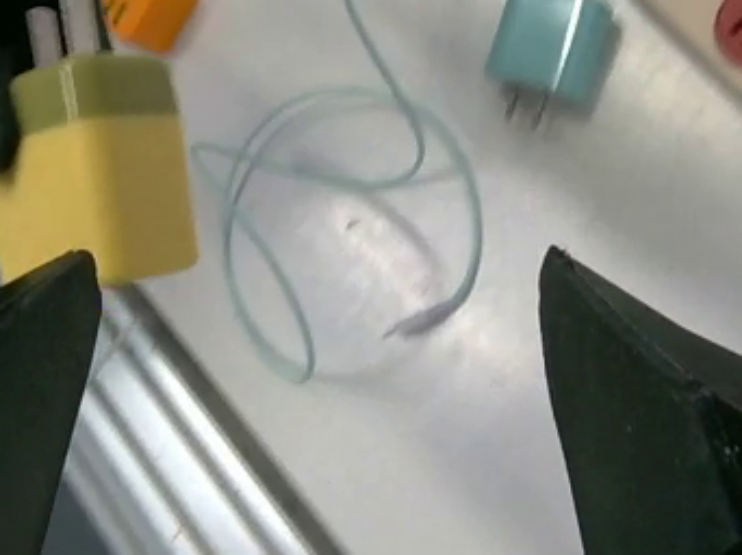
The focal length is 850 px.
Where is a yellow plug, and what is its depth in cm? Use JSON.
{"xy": [94, 183], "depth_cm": 15.9}
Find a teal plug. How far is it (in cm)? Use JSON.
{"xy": [556, 31], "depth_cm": 34.8}
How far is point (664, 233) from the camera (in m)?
0.341
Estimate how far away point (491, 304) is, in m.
0.369
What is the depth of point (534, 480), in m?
0.348
